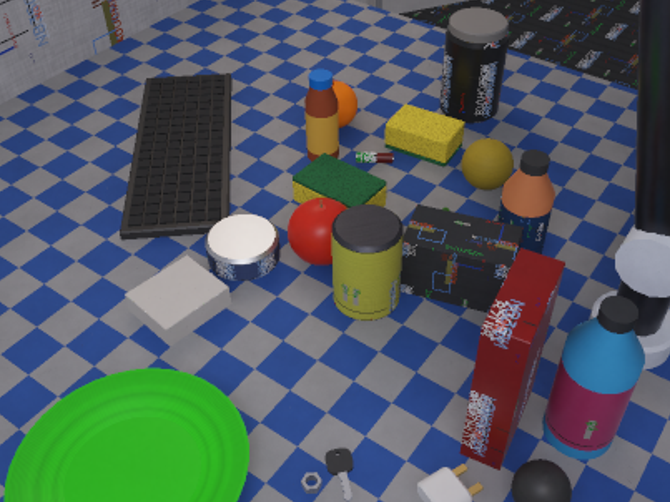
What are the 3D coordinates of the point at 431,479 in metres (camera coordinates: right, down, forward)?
(0.085, 0.200, 0.666)

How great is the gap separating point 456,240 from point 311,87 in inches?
11.73

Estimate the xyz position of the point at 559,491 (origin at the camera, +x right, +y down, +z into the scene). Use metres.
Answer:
(0.187, 0.199, 0.628)

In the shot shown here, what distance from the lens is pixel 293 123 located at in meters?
1.103

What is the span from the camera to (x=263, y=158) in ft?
3.423

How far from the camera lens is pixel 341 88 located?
1.054 metres

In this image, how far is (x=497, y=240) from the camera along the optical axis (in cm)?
80.4

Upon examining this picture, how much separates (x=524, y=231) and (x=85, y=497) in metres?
0.513

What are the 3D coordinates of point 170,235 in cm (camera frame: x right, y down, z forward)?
(-20.0, -2.0, 92.8)

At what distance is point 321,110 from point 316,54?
1.026ft

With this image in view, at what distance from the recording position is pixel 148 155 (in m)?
1.024

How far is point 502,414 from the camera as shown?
0.638 metres

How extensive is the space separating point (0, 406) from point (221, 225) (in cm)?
29.9

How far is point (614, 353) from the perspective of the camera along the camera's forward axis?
0.611 meters

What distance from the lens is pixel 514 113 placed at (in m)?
1.114

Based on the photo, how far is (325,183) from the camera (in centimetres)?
94.0
